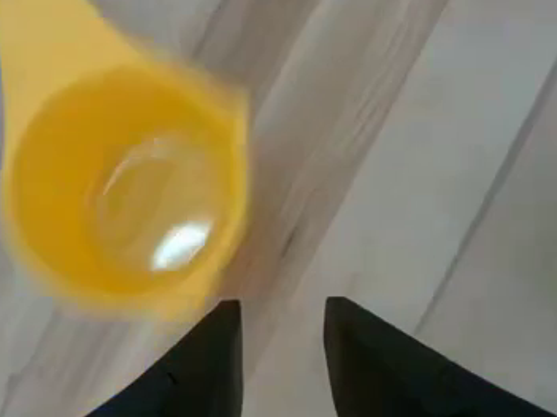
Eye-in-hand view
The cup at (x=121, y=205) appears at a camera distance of 0.190 meters.
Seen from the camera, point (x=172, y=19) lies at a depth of 0.207 meters.
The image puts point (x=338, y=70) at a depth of 0.200 meters.
